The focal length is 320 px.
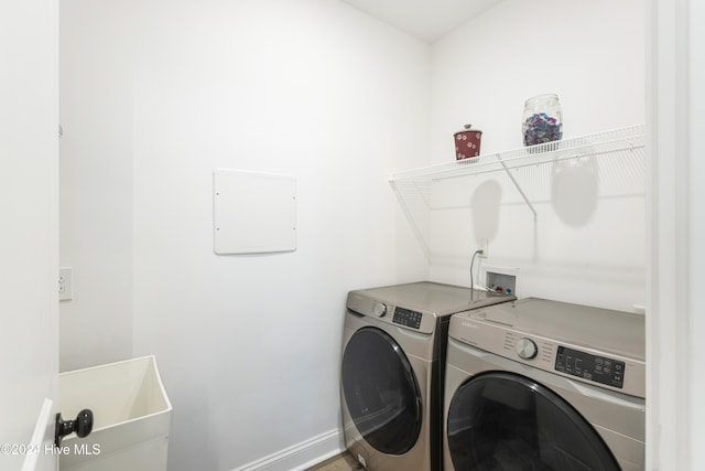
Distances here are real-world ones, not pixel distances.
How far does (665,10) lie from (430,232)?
1.95m

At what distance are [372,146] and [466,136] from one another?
0.57 meters

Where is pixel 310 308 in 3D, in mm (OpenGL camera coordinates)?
(-237, -407, -1763)

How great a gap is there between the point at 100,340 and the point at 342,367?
115 centimetres

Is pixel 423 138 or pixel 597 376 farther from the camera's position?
pixel 423 138

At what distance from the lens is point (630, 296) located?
4.54ft

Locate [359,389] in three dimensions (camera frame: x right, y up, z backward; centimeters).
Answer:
(4, -83, -170)

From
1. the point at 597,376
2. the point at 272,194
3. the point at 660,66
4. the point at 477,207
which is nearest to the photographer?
the point at 660,66

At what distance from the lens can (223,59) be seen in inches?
58.0

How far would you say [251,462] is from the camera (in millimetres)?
1580

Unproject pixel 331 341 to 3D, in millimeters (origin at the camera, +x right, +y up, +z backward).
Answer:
(-126, -618, -1842)

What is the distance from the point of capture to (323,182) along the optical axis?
1.81m

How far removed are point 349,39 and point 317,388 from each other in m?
2.07

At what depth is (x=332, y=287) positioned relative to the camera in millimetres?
1849

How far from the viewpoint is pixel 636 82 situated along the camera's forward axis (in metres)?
1.37

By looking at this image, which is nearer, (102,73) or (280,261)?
(102,73)

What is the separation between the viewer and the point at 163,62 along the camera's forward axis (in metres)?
1.34

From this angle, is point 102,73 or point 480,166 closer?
point 102,73

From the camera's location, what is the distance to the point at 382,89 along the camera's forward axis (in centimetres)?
206

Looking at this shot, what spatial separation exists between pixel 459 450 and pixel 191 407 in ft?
3.79

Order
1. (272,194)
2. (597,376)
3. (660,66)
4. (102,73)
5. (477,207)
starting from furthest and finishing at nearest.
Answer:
(477,207)
(272,194)
(102,73)
(597,376)
(660,66)

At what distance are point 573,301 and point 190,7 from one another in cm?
226

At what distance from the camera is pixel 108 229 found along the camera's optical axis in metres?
1.24
